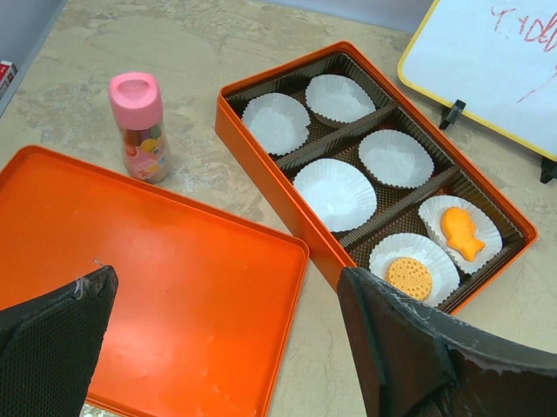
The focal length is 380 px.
Pick the white paper cup at pixel [332, 186] as your reference: is the pink-capped bottle at pixel [135, 99] to the left or to the right in the frame? Format: JSON Answer: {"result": "left"}
Based on the photo, which is closer to the gripper's fingertips: the orange box at pixel [340, 249] or the orange lid at pixel [63, 217]? Format: JSON Answer: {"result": "orange box"}
Imagine sliding the round cookie at pixel [407, 274] to where the orange box at pixel [340, 249] is: how far left/right, up/down and forward/back does it go, by the camera's axes? Answer in m. Count right and up and forward as positive. Format: JSON Answer: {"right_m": -0.080, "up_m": 0.030, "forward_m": -0.048}
